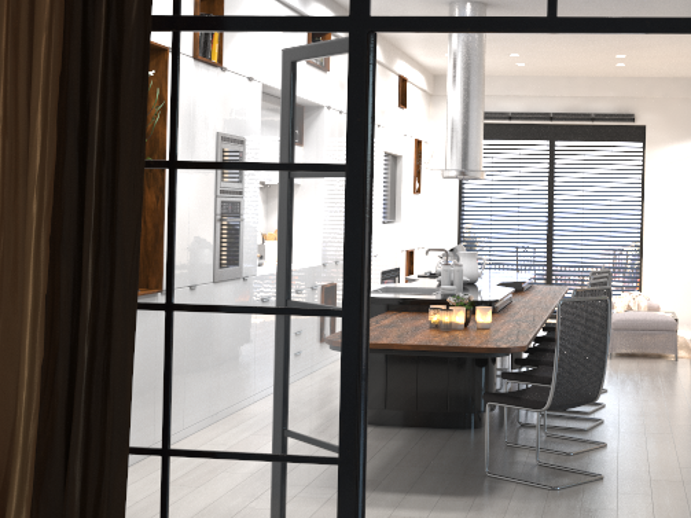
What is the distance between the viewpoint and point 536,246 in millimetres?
16821

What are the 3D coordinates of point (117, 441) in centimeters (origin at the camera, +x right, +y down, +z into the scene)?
(-73, 59, 408)

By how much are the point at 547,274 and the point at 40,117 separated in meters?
13.1

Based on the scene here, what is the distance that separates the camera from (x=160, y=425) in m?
4.51

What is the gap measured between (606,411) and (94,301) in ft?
18.6

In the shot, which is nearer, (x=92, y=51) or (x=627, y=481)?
(x=92, y=51)

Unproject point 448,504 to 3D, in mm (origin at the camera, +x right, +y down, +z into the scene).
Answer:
(518, 1228, 6123)

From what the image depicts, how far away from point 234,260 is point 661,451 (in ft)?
13.3

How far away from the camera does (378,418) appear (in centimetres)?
833

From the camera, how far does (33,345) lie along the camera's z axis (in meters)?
4.25

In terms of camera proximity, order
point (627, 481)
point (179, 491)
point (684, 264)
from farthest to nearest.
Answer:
point (684, 264) → point (627, 481) → point (179, 491)

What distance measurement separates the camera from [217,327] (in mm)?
4447

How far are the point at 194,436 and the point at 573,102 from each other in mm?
12784

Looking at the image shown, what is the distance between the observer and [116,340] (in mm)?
4104

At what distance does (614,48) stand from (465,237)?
4.33 meters

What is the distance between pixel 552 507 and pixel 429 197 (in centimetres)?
1106

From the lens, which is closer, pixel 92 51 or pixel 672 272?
pixel 92 51

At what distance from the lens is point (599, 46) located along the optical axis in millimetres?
13302

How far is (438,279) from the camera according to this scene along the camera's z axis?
9487mm

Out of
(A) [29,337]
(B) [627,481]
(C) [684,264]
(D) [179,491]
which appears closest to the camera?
(A) [29,337]

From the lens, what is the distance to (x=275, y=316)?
173 inches

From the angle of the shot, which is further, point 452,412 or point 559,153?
point 559,153

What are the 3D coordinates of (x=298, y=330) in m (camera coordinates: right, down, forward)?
(-0.16, 0.25, 4.38)
